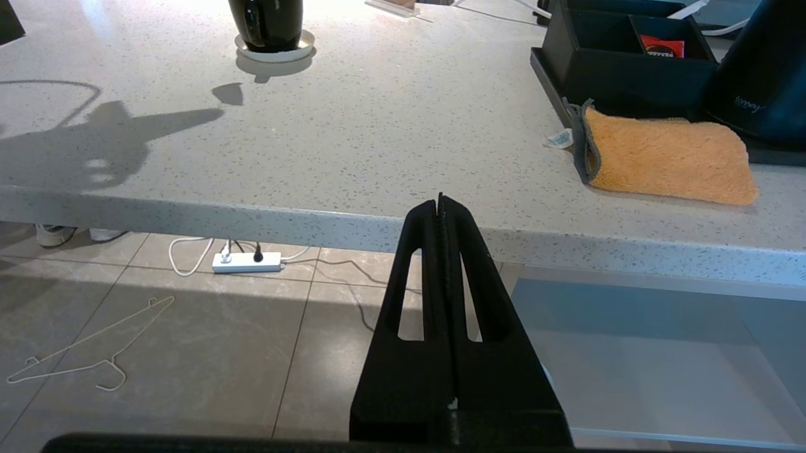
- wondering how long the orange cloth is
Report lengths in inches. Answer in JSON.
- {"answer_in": 5.9}
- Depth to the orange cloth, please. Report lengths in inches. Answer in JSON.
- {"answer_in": 13.9}
